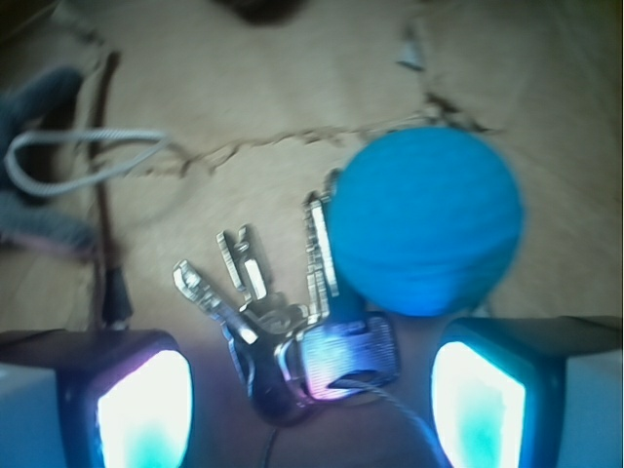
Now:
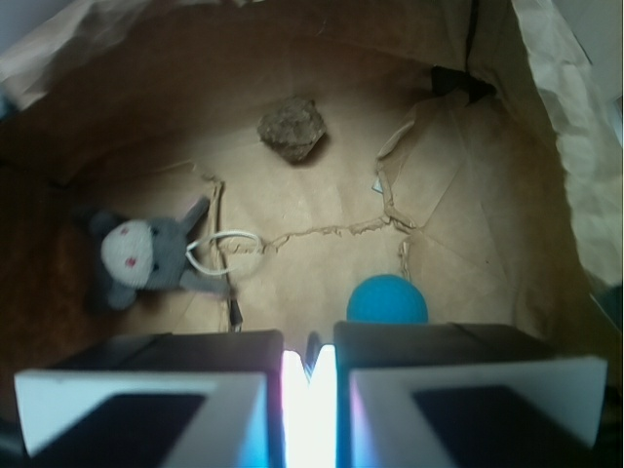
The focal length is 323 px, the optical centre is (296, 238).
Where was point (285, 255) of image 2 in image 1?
[227, 182]
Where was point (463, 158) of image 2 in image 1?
[554, 22]
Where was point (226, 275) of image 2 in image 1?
[102, 215]
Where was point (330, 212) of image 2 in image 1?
[319, 102]
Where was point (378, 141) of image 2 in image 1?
out of view
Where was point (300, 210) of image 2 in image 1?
[262, 97]
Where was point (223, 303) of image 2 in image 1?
[85, 271]
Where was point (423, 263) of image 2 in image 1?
hidden
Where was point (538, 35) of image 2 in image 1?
out of view
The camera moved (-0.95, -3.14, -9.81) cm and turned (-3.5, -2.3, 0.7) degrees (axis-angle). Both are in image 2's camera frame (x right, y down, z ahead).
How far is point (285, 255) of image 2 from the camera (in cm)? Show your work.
Same point in image 1: (227, 182)
Lens distortion: small
With the camera's turn undone = (227, 182) rotated by (3.5, 2.3, -0.7) degrees = (239, 163)
Disparity in y = 163 - 255 = -92 px
Pixels from centre = 163 - 238 = -75 px
Depth = (focal length * move down - pixels from centre * move ahead) / disparity = (323 * (-3.14) - (-75) * (-9.81)) / (-92) = (-1014.22 - 735.75) / (-92) = -1749.97 / (-92) = 19.0 cm
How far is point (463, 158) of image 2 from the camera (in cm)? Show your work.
Same point in image 1: (554, 22)
Lens distortion: too large to triangulate
Estimated depth ~ 18.3 cm
